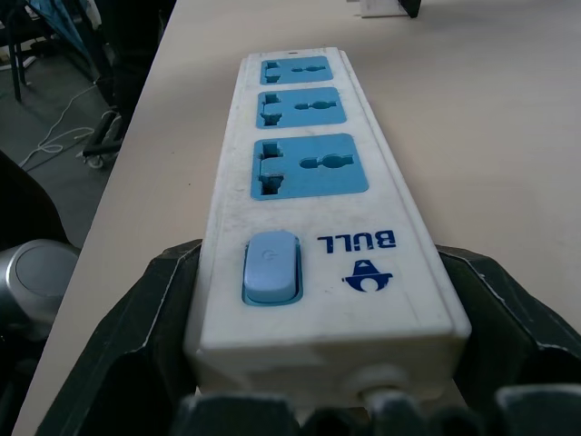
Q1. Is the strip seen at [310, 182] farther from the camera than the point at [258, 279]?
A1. Yes.

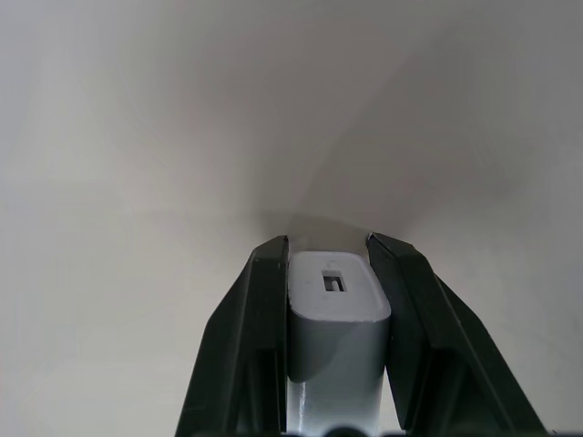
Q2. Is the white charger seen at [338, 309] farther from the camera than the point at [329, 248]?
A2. No.

